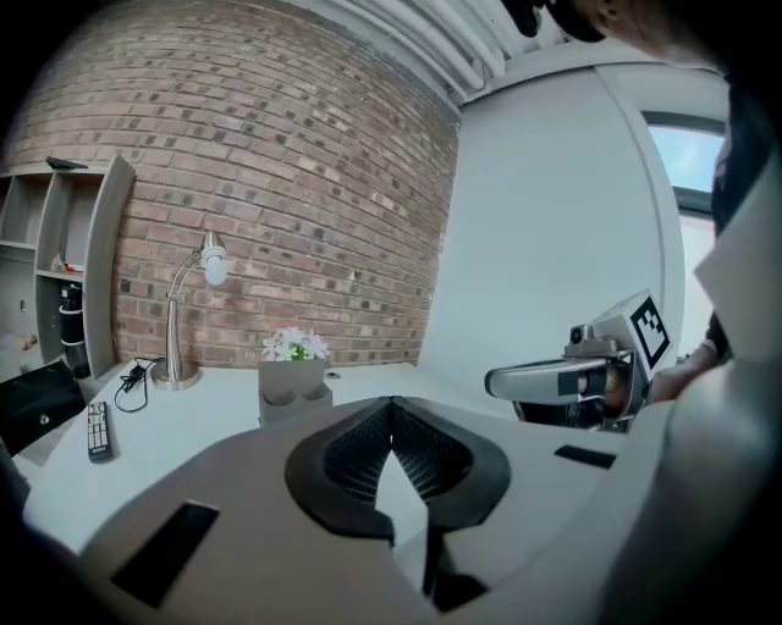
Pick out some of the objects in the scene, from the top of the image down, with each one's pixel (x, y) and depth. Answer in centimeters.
1. white flower: [284, 343], 46.4 cm
2. gray organizer box: [286, 388], 36.2 cm

